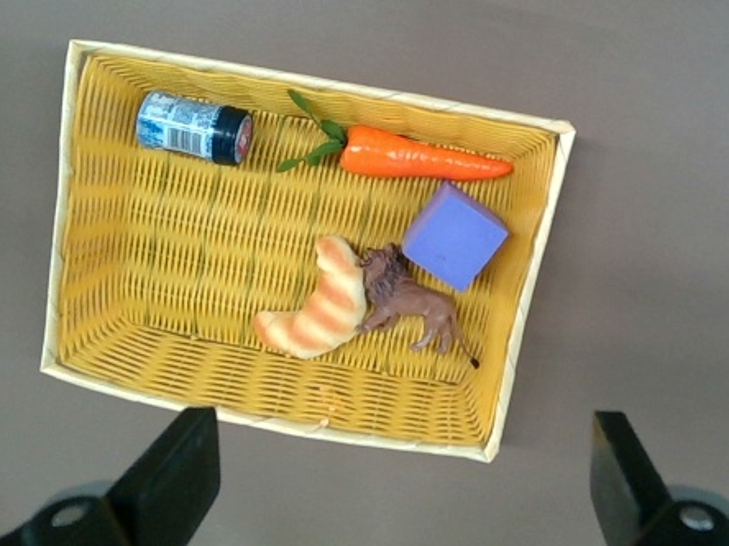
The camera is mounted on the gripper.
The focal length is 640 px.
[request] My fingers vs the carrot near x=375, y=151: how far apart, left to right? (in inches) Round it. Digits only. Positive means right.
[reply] -2
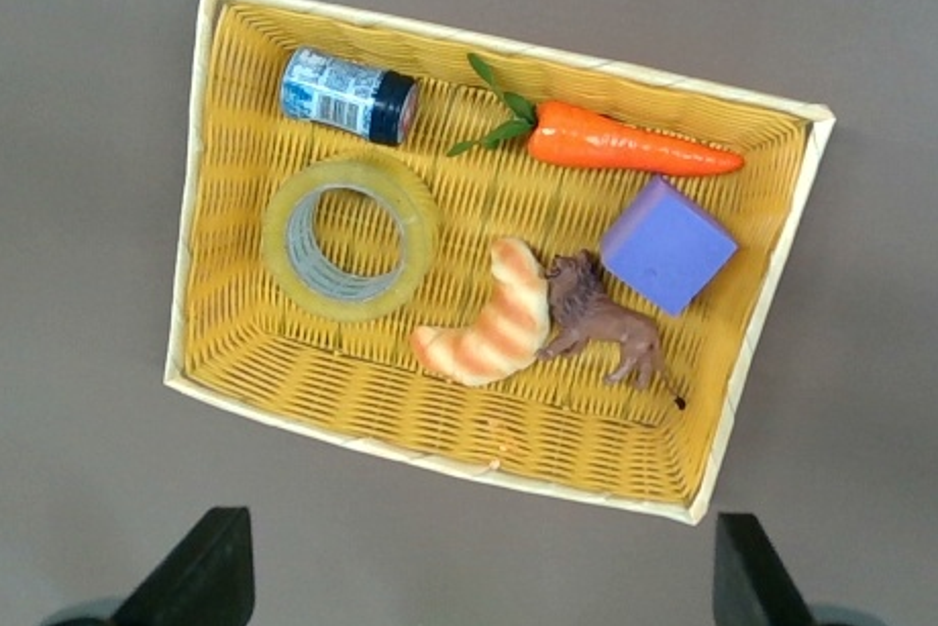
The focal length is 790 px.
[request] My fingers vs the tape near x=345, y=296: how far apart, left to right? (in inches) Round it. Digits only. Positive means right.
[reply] -5
